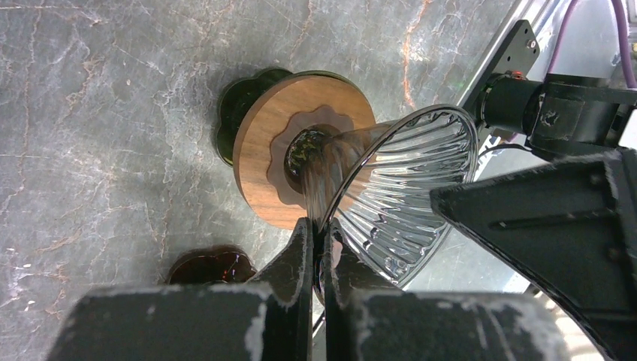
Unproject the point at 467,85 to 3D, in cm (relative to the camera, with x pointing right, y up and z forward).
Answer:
(17.7, 11.9, 39.9)

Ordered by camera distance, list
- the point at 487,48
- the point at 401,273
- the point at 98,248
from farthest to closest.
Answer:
the point at 487,48, the point at 98,248, the point at 401,273

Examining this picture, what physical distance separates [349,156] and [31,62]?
0.200 metres

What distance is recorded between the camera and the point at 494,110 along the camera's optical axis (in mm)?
394

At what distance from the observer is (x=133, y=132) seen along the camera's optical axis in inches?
9.07

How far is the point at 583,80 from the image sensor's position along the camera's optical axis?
31.4cm

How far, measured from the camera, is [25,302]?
234 millimetres

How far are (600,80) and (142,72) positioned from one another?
1.316ft

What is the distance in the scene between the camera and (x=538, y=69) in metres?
0.462

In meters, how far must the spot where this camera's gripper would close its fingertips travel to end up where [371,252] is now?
0.051

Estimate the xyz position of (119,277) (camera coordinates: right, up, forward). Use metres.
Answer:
(-0.167, -0.078, 0.263)

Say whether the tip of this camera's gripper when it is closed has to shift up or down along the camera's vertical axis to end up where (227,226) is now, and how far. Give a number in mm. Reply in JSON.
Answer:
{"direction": "down", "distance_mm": 23}

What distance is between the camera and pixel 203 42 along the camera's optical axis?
23.3 centimetres

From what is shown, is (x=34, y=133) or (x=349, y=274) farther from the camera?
(x=34, y=133)

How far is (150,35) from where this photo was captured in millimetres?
215

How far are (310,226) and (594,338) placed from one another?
0.383 feet

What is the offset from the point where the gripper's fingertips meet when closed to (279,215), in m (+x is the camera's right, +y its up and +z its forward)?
(-0.026, -0.003, 0.055)

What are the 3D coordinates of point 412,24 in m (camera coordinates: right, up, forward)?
(0.088, 0.157, 0.322)

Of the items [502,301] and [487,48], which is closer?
[502,301]

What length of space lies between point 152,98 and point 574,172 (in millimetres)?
252

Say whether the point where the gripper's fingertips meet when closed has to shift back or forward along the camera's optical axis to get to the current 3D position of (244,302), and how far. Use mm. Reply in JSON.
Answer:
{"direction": "back", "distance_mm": 117}

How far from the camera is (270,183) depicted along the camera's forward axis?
0.193m

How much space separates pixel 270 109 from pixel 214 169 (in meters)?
0.117

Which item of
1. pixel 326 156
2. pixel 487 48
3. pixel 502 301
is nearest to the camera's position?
pixel 502 301

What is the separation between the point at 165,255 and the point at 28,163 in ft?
0.380

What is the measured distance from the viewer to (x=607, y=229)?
132mm

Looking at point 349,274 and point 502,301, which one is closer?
point 502,301
